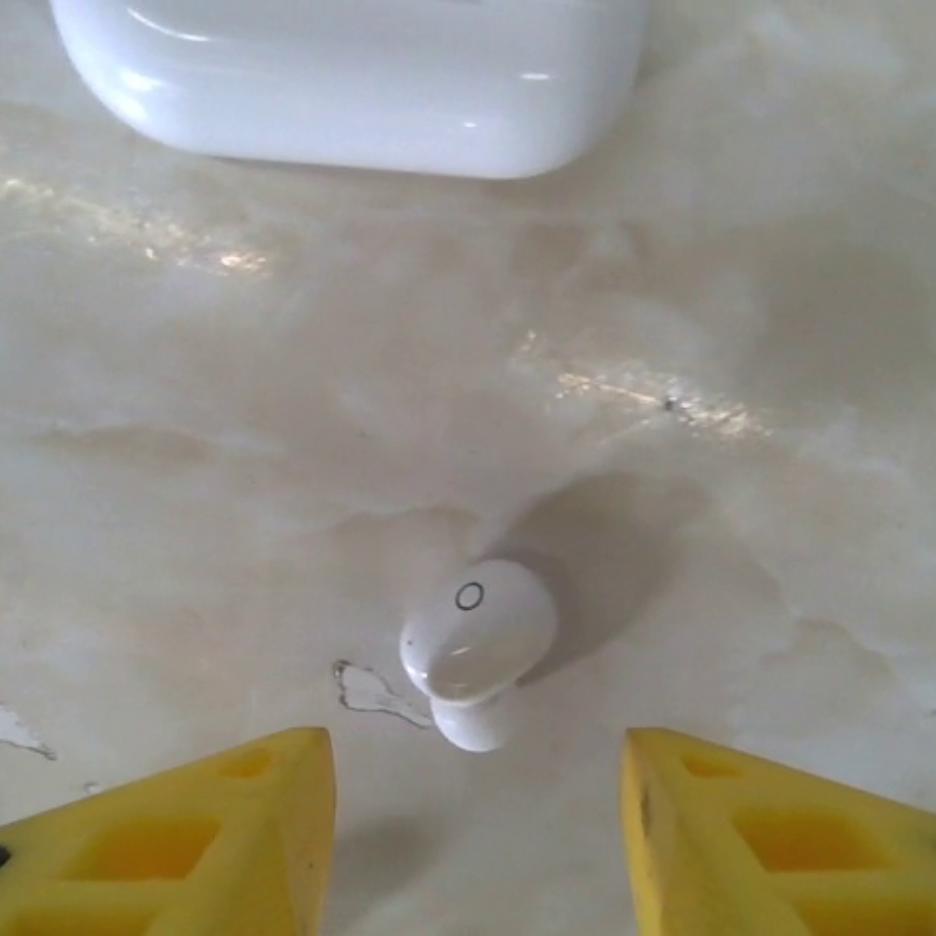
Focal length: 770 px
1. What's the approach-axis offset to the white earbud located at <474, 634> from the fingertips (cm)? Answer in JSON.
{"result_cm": 2.1}
